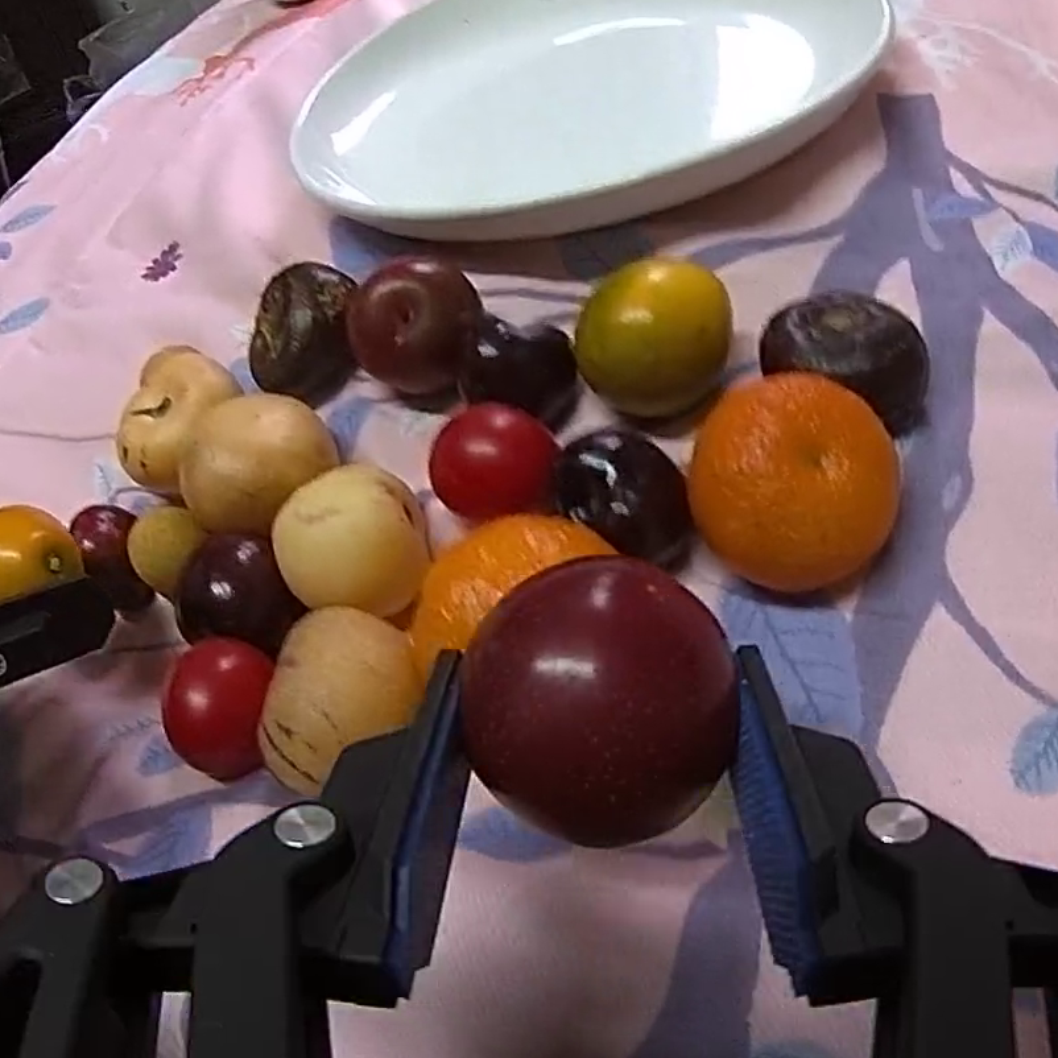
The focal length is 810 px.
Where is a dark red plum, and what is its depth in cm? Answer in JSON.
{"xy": [596, 701], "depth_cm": 10.0}
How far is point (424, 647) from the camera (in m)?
0.150
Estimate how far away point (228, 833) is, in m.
0.149
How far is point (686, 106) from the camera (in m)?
0.297
